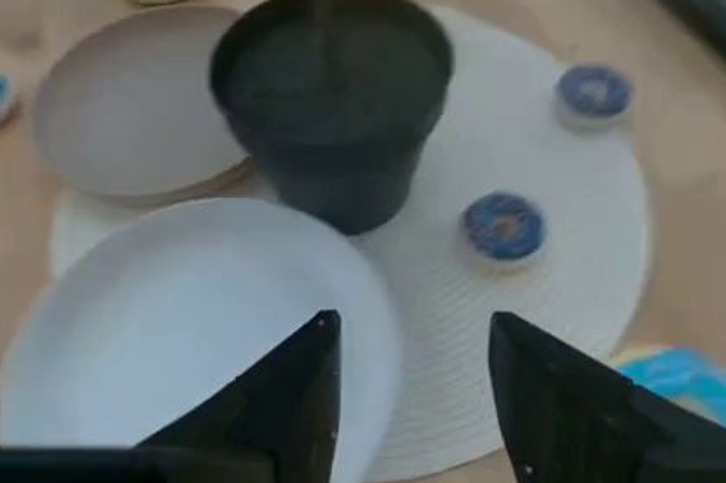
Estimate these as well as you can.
Measured at the fingertips, my distance to the blue donut at [594, 88] is 0.327 meters.
The plain white plate at [193, 291] is positioned to the gripper's left.
Relative to my fingers, the small donut at [503, 227] is on my right.
Looking down the gripper's axis, the fingertips are behind the plain white plate at [193, 291] by 0.194 meters.
